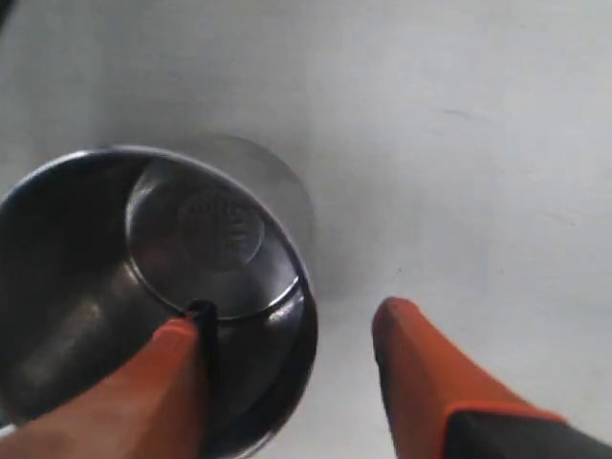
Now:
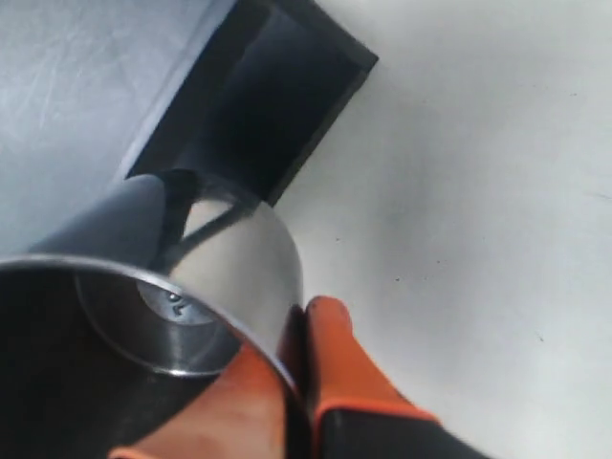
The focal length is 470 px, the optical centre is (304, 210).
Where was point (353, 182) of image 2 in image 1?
[51, 122]
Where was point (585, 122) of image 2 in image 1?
out of view
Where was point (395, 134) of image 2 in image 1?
[107, 25]
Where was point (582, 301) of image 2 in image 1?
[431, 266]
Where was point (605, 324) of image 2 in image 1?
[465, 294]
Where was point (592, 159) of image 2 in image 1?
[424, 40]
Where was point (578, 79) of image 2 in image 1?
out of view
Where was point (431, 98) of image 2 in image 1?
out of view
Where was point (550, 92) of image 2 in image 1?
out of view
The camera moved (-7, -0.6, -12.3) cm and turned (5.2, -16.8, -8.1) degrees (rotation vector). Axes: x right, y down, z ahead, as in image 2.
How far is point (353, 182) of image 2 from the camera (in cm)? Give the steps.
Match in image 1: (51, 122)
Lens distortion: small
Without the rotation = (51, 122) rotated by (-5.2, 16.8, 8.1) degrees = (220, 150)
Disparity in x = 220 − 353 = -133 px
Pixels from centre = 220 − 304 = -84 px
Depth = (focal length × move right − pixels from centre × move ahead) / disparity = (470 × (-7) − (-84) × (-12.3)) / (-133) = (-3290 − 1033.2) / (-133) = -4323.2 / (-133) = 32.5 cm
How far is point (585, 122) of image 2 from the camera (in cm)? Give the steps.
Match in image 1: out of view, so can't triangulate
Depth ≈ 27.5 cm
